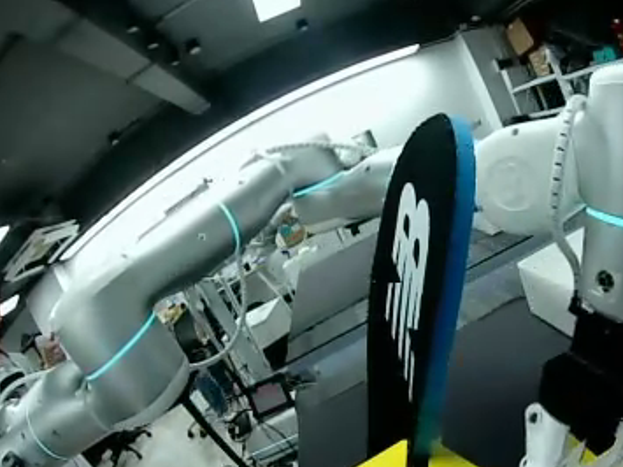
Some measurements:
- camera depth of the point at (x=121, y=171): 4.83 m
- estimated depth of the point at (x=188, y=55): 3.73 m
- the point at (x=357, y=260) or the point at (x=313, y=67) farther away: the point at (x=313, y=67)
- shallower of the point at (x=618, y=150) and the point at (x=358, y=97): the point at (x=618, y=150)
